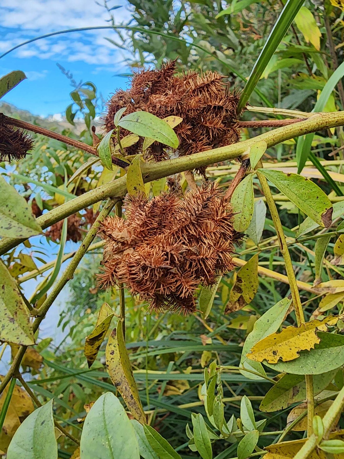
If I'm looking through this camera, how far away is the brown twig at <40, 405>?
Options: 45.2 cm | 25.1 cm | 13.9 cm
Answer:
25.1 cm
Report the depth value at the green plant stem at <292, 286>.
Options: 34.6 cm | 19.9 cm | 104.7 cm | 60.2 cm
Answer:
19.9 cm
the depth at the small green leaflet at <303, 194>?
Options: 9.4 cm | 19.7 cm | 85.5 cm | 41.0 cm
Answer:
19.7 cm
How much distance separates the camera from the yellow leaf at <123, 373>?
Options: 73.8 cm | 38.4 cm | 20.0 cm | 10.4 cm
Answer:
20.0 cm
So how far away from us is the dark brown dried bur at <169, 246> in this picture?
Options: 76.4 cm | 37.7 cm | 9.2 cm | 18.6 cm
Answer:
18.6 cm
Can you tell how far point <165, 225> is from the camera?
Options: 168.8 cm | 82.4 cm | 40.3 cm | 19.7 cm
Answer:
19.7 cm
